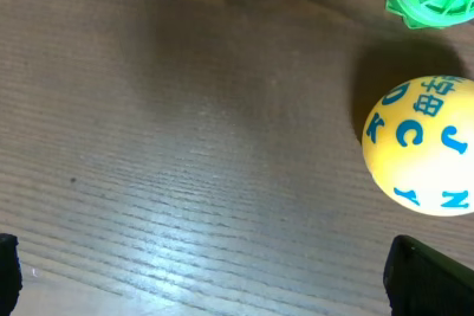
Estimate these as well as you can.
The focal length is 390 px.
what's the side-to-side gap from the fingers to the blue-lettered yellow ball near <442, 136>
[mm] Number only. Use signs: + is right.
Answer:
102
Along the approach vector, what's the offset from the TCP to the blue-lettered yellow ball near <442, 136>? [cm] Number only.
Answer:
6.8
